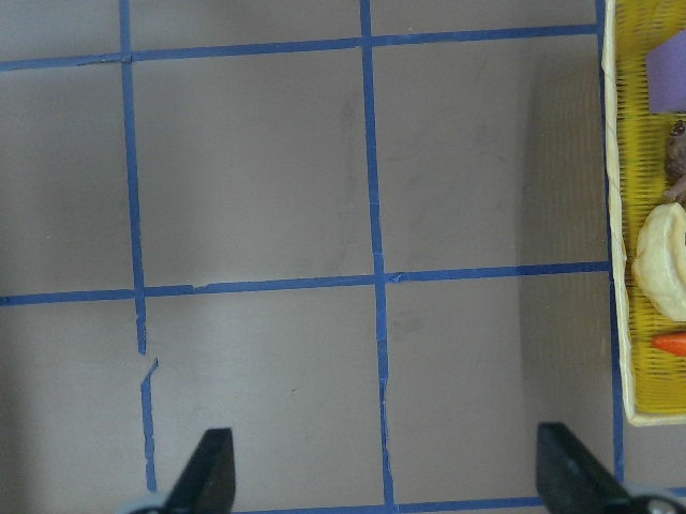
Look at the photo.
What is the depth separation between point <614, 105> and point <116, 383>, the farther of the two, in meters? Number only.
0.071

Distance of point <571, 495> from the lens, in meters? Number only.
0.122

What is the depth value of point <85, 40>, in meters? Number only.
0.497

depth from camera for point <114, 235>
Report lengths in meters. Number only.
0.504

Find the distance between point <535, 25> and the camera. Report lengths in meters. Number only.
0.495

Give the depth of point <302, 408> relative to the camera. Report lengths in meters. Number only.
0.510

Please compute the straight-line distance between point <535, 25> and point <85, 40>. Report lengths in meters. Number only.
0.451

